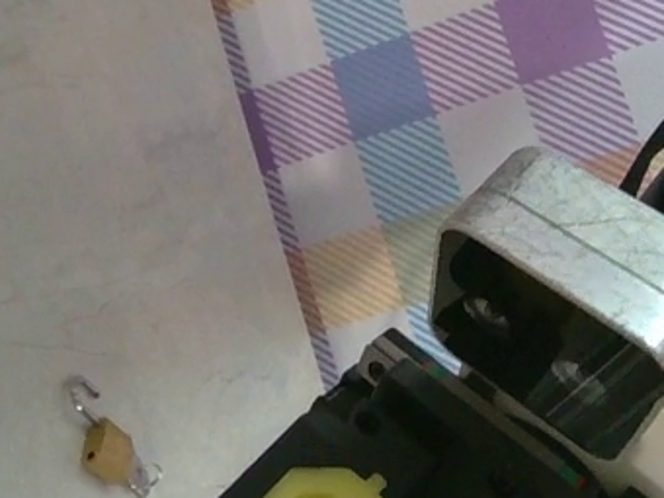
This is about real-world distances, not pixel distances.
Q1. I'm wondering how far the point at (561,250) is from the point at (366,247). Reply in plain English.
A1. Approximately 67.6cm.

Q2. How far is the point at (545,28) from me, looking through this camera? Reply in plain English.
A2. Its depth is about 72.6cm.

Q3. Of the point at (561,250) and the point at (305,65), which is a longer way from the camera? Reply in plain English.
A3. Farther: the point at (305,65)

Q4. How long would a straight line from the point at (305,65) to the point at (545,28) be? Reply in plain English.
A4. Roughly 24.5cm in a straight line.

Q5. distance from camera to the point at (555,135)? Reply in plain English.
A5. I'd say 73.3cm.

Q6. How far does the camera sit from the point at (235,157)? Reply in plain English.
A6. The camera is 67.0cm from the point at (235,157).

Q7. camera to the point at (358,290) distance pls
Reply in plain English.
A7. It's about 79.6cm away.

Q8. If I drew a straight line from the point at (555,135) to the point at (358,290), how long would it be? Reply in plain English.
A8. Around 25.0cm, point to point.

